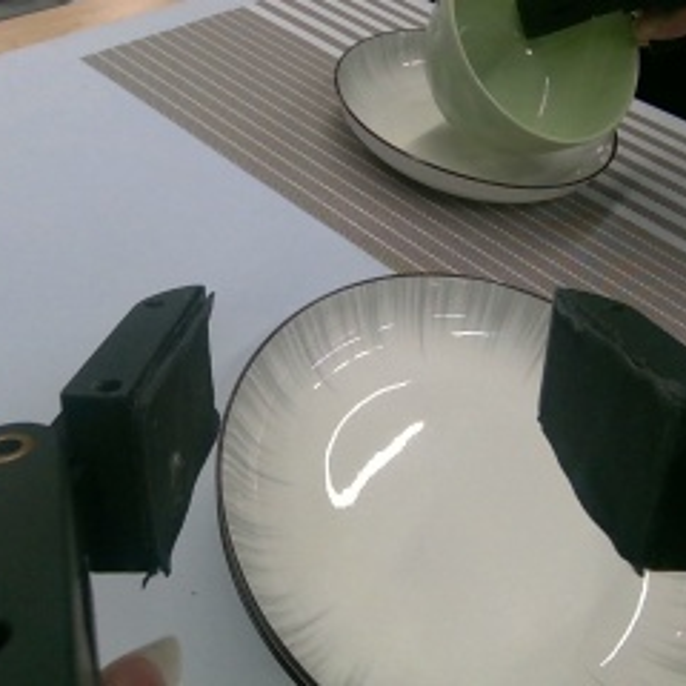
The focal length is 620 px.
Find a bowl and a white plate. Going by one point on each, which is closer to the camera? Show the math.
Bowl: pixel (535, 92), depth ≈ 37.0 cm
White plate: pixel (430, 570), depth ≈ 21.3 cm
Comparison: 21.3 < 37.0
Closer to the camera: white plate
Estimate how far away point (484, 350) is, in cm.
27.1
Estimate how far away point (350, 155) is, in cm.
38.2
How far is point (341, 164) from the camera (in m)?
0.375
